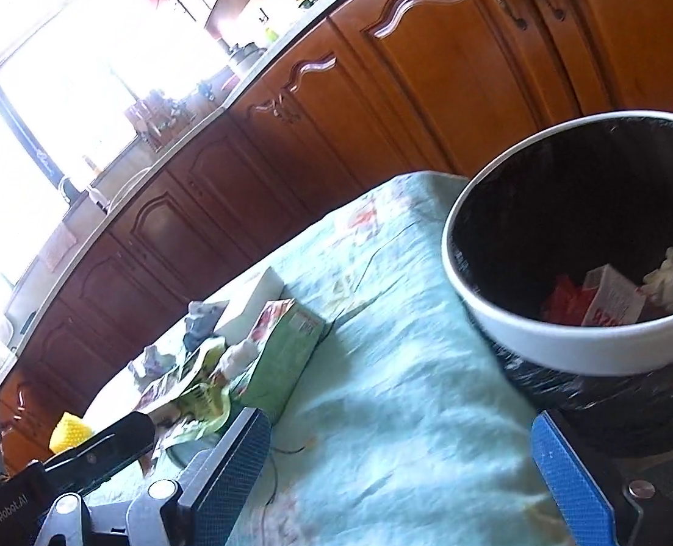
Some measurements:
Input: Find the depth of the bin at [622, 337]. Answer in cm.
Output: 10.1
Input: Give me the range from the camera to pixel [449, 349]. Answer in cm.
Output: 17.4
Input: How far off is pixel [520, 138] from the bin at [622, 337]? Answer in cm.
Output: 64.8
Input: Give an estimate of the distance between pixel [449, 349] and pixel [186, 520]. Answer in cm.
Output: 14.2
Input: What is the Euclidean distance between pixel [254, 541] and pixel [268, 316]? Answer in cm.
Output: 15.5
Input: Can you tell how much farther the camera is from pixel [520, 138] than from pixel [254, 541]? Answer in cm.
Output: 46.4
Input: Depth reading at pixel [186, 520]? Answer in cm.
Output: 6.5
